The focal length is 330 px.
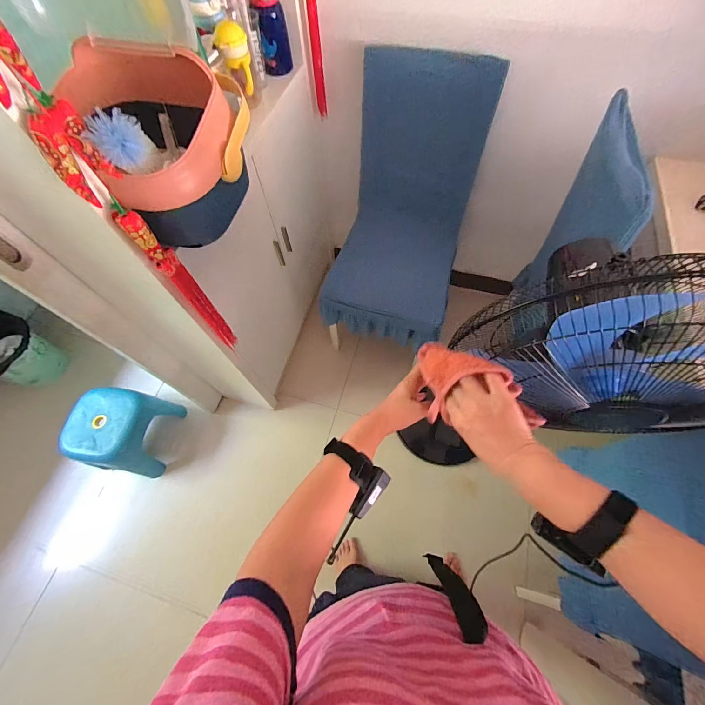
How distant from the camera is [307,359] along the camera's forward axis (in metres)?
1.489

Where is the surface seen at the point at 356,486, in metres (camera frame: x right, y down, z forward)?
(0.005, 0.164, 0.407)

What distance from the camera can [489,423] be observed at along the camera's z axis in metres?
0.372

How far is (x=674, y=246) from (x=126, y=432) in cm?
172.4

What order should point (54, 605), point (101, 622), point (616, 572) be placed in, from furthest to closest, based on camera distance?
point (101, 622) → point (54, 605) → point (616, 572)

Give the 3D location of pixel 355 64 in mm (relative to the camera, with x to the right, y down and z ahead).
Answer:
(11, -932, 1040)

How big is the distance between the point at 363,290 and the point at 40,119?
0.950 meters

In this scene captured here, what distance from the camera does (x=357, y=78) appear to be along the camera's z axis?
1.072 meters

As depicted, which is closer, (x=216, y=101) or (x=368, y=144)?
(x=216, y=101)

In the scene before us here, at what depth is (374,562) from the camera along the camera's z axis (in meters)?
1.252

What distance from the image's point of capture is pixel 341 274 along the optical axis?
122.6 centimetres

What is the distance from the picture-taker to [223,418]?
1444mm

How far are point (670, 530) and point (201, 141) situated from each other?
0.737m

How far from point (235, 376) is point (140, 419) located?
35.3 centimetres

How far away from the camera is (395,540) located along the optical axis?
1269 mm

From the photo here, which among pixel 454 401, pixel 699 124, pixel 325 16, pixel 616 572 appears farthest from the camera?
pixel 699 124

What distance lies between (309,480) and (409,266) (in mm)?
1006

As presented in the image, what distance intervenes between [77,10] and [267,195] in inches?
18.31

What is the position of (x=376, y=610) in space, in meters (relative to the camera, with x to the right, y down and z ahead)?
(0.029, 0.305, 0.397)

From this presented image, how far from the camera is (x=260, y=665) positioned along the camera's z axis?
230 millimetres

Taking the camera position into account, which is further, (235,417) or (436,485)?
(235,417)

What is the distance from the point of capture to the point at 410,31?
1.005m

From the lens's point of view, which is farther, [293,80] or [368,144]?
[368,144]
